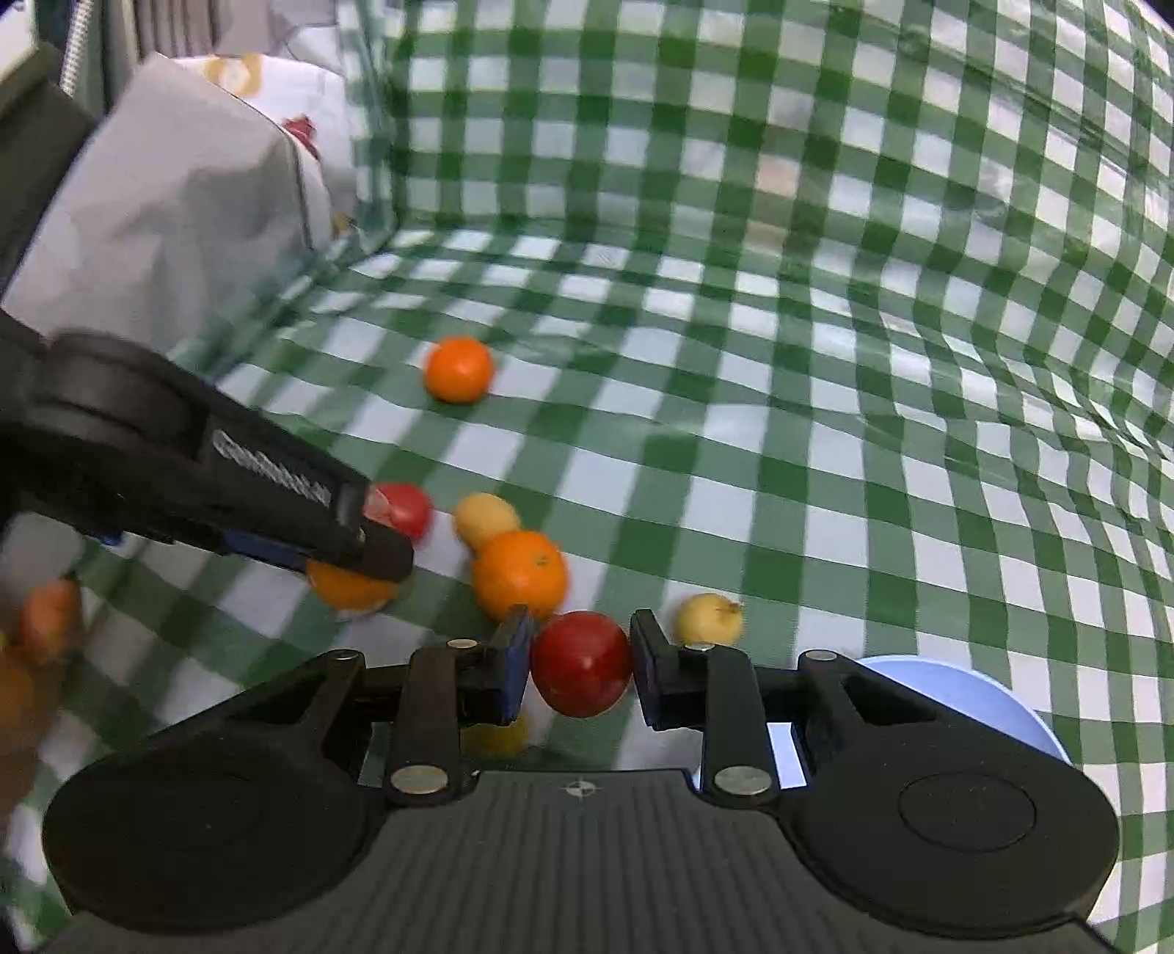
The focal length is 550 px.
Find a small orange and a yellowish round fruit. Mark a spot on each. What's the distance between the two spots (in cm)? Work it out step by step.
Small orange: pixel (519, 564), depth ≈ 21.2 cm
Yellowish round fruit: pixel (483, 518), depth ≈ 23.4 cm
Offset across the image ≈ 2.5 cm
Depth offset = 23.4 - 21.2 = 2.2 cm
Total distance = √(offset across the image² + depth offset²) = √(2.5² + 2.2²) = 3.3 cm
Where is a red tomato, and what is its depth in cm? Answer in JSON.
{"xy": [580, 657], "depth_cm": 12.8}
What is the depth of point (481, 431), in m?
0.292
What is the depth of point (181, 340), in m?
0.288
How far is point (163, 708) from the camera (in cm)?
17.2
